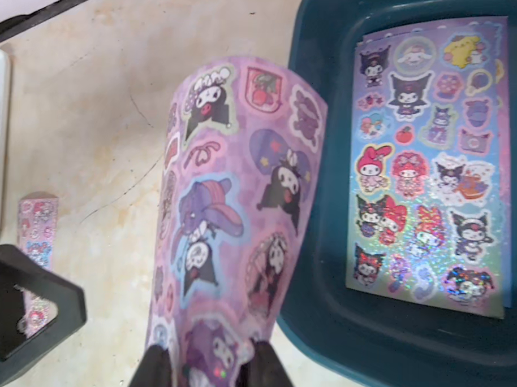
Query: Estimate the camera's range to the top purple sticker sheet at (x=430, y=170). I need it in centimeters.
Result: Close to 24.7 centimeters.
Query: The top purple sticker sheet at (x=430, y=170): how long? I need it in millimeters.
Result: Roughly 175 millimeters at its longest.
